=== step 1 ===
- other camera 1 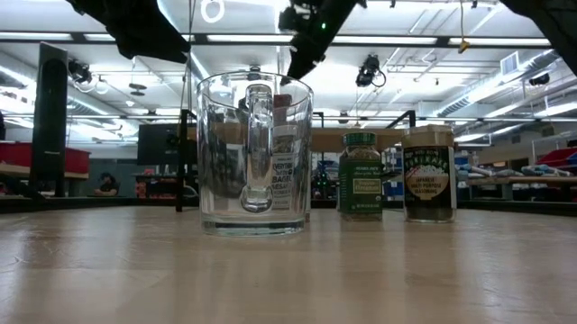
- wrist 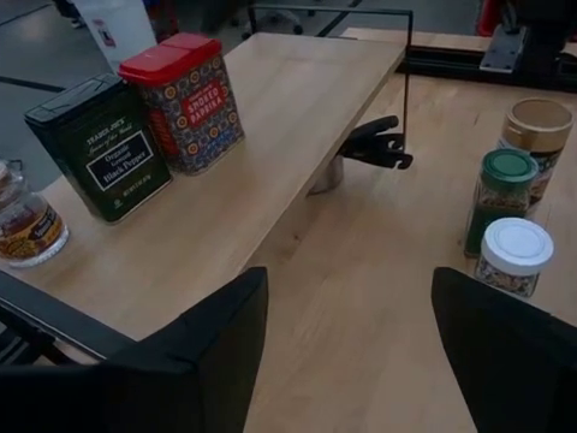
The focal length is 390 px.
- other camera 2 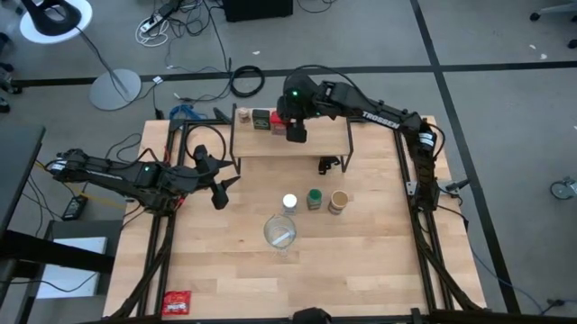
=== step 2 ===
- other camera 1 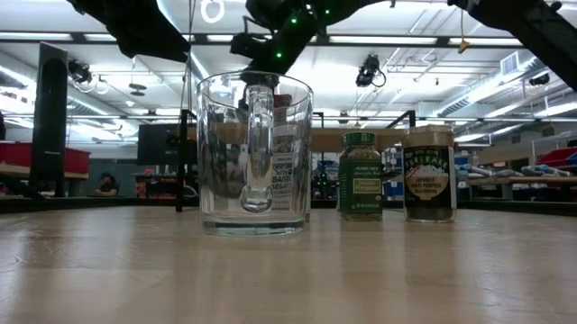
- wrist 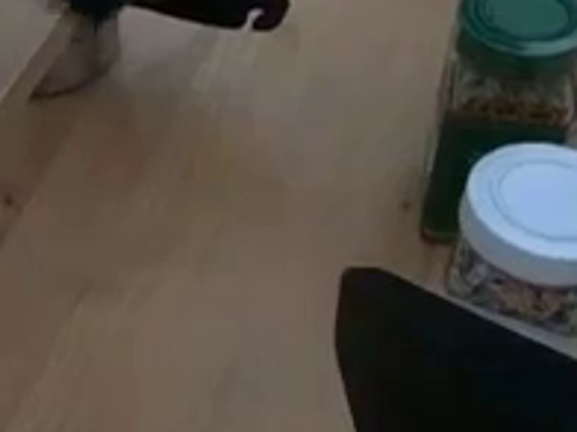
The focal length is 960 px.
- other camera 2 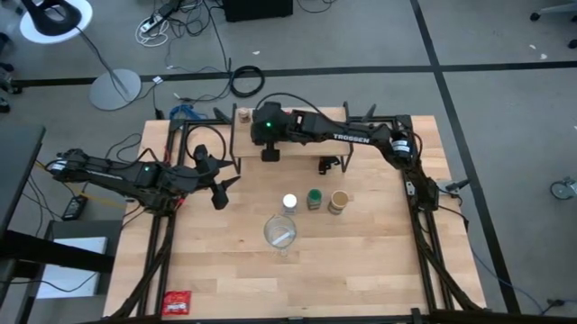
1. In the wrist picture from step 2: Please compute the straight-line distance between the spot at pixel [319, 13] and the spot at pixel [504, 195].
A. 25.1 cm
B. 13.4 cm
A. 25.1 cm
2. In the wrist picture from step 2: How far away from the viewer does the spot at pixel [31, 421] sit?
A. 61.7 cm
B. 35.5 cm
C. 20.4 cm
B. 35.5 cm
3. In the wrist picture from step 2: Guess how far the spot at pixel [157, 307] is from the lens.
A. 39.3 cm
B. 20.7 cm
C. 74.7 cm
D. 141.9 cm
A. 39.3 cm
